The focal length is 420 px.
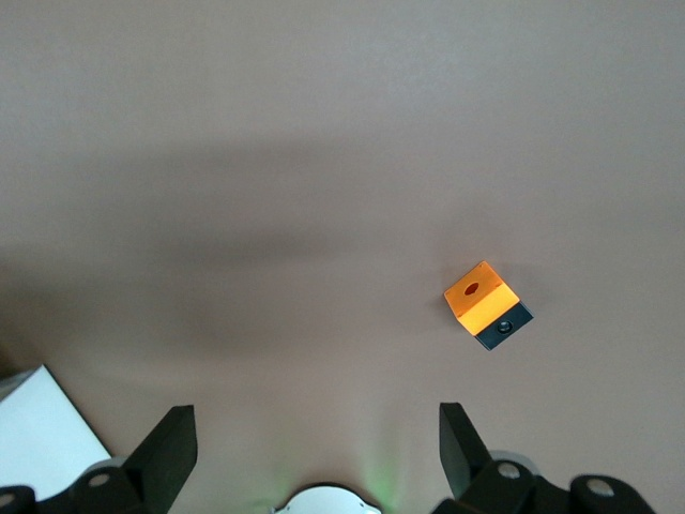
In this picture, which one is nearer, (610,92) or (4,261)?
(610,92)

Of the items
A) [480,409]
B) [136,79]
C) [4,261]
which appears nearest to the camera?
[136,79]

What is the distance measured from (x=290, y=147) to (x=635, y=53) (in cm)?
40.9

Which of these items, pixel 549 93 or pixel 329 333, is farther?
pixel 329 333

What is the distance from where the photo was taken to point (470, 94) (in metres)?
0.481

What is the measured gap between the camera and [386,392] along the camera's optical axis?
630 millimetres

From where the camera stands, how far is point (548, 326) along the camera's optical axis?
59.2 centimetres

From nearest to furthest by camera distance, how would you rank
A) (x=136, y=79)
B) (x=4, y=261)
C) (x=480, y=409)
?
1. (x=136, y=79)
2. (x=4, y=261)
3. (x=480, y=409)

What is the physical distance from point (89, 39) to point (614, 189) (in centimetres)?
64.9

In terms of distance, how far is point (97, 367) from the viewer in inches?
23.96

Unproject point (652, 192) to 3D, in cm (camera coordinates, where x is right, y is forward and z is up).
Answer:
(39.2, 52.3, 8.5)

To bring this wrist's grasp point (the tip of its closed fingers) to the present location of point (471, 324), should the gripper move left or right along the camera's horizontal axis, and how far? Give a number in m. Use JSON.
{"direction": "right", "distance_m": 0.166}

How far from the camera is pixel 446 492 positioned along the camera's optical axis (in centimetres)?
70.6

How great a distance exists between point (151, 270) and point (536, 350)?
558 mm

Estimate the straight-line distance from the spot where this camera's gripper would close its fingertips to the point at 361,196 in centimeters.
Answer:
38.6

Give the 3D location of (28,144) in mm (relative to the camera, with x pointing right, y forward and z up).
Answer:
(-382, 495, 138)

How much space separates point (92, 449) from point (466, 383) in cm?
58.0

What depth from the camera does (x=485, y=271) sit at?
1.747 feet

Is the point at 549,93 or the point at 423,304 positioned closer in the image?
the point at 549,93

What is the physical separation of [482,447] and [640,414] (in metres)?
0.713

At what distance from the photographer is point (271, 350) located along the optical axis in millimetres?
601

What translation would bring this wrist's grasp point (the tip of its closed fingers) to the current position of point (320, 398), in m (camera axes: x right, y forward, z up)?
(-0.026, 0.469, -0.154)

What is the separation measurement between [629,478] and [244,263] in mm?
735

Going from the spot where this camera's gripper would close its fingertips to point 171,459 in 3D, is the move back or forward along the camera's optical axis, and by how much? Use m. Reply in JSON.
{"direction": "back", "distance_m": 0.035}

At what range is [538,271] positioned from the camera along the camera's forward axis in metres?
0.561

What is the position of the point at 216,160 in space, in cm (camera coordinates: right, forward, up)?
(-15.6, 50.4, 12.0)

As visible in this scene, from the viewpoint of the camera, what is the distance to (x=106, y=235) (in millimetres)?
536
